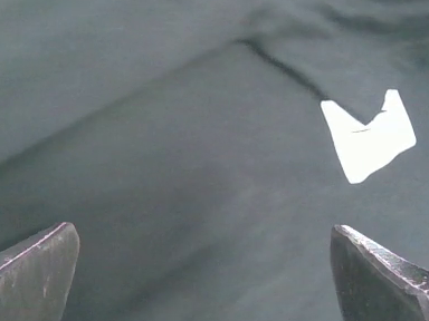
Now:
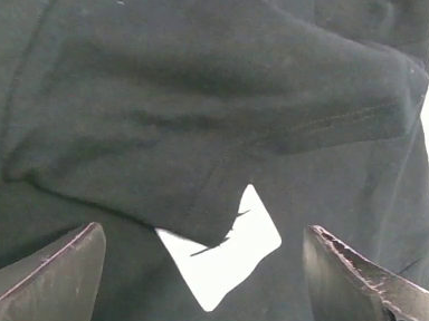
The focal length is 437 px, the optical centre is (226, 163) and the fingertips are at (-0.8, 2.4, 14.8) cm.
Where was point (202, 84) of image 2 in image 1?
out of view
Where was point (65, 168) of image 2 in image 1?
[278, 39]
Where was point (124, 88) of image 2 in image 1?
out of view
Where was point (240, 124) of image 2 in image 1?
[397, 29]
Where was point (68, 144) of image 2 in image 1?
[282, 21]
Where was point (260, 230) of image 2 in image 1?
[398, 127]
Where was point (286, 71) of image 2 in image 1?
out of view
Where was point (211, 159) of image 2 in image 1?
[369, 58]
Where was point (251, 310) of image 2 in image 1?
[387, 194]
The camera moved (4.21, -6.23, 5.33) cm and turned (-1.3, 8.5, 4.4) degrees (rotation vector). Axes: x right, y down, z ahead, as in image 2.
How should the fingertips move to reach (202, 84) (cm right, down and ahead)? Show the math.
In image 1: out of view, so can't triangulate
Depth by eye ≈ 15.4 cm
Right of the camera = (x - centre x) · depth / focal length = (202 - 226) · 15.4 / 437 = -0.8 cm
Down from the camera = (y - centre y) · depth / focal length = (84 - 163) · 15.4 / 437 = -2.8 cm
Offset = (right, down, depth) - fingertips = (-0.8, -2.8, 15.4) - (-0.8, 2.4, 14.8) = (0.0, -5.2, 0.6) cm
If I closed now, would that point be between the fingertips? no
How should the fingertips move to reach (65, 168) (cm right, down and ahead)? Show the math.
In image 1: (278, 39)
Lens distortion: small
Corrected for the turn = (278, 39) rotated by (1.3, -8.5, -4.4) degrees = (203, 28)
Disparity in y = 28 - 168 = -140 px
Pixels from centre = 28 - 163 = -135 px
Depth = (focal length · move down - pixels from centre · move ahead) / disparity = (437 · (-6.23) - (-135) · 5.33) / (-140) = (-2722.51 - (-719.55)) / (-140) = -2002.96 / (-140) = 14.3 cm
Right of the camera = (x - centre x) · depth / focal length = (65 - 226) · 14.3 / 437 = -5.3 cm
Down from the camera = (y - centre y) · depth / focal length = (168 - 163) · 14.3 / 437 = 0.2 cm
Offset = (right, down, depth) - fingertips = (-5.3, 0.2, 14.3) - (-0.8, 2.4, 14.8) = (-4.5, -2.2, -0.5) cm
If I closed now, would that point be between the fingertips? no
